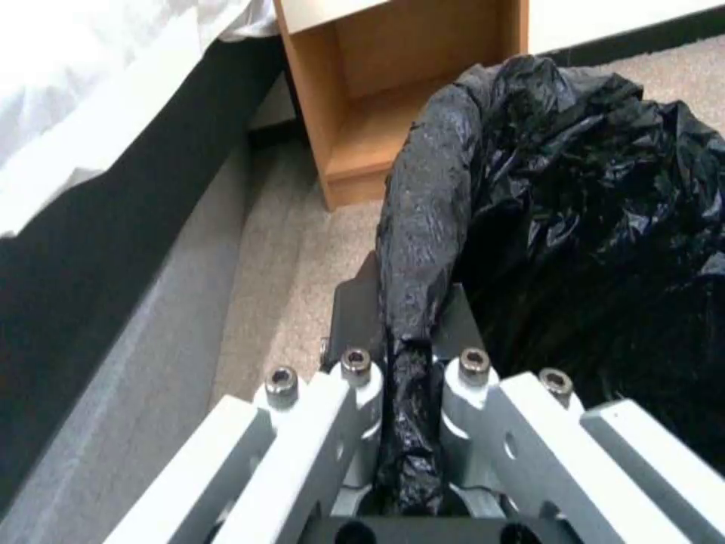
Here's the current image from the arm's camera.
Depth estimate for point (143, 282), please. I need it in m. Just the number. 0.421
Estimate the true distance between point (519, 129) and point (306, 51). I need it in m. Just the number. 0.604
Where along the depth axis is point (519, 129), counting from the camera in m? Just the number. 0.161
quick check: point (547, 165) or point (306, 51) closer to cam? point (547, 165)
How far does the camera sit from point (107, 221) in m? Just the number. 0.363
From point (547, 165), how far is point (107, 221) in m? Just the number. 0.392
